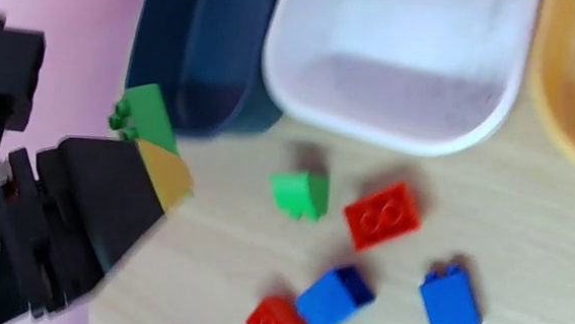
If you edit the photo so the red lego near (385, 215) and the green brick near (140, 114) trade places, would the green brick near (140, 114) then be on the right or left of the red lego near (385, 215)?
(a) right
(b) left
Answer: a
A guess about which side of the green brick near (140, 114) the red lego near (385, 215) is on turned out correct. Which side was guessed, right or left?
(a) right
(b) left
Answer: a
